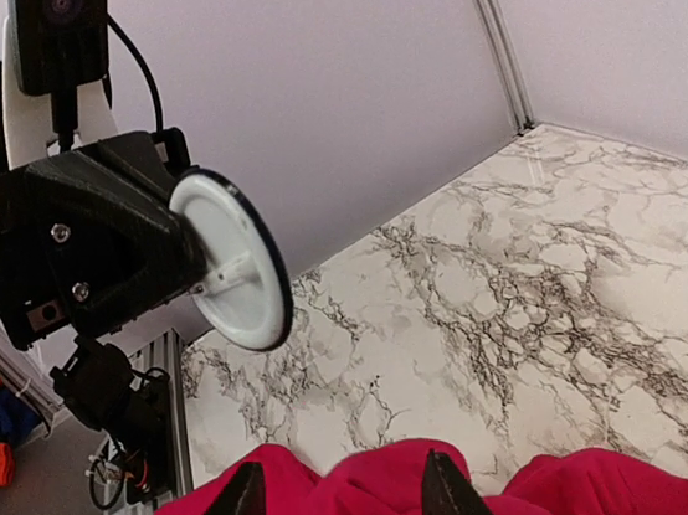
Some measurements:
**Question:** how much do we shift the wrist sideways to center the fingers on the bunched red cloth at (569, 514)
**Answer:** 13.1 centimeters right.

**Question:** The bunched red cloth at (569, 514): how far in front of the fingers, along the direction the hand points?
**Answer:** Around 4.4 centimeters.

**Question:** How big a vertical shift, in the gripper frame, aims the gripper at the bunched red cloth at (569, 514)?
**Answer:** 12.1 centimeters down.

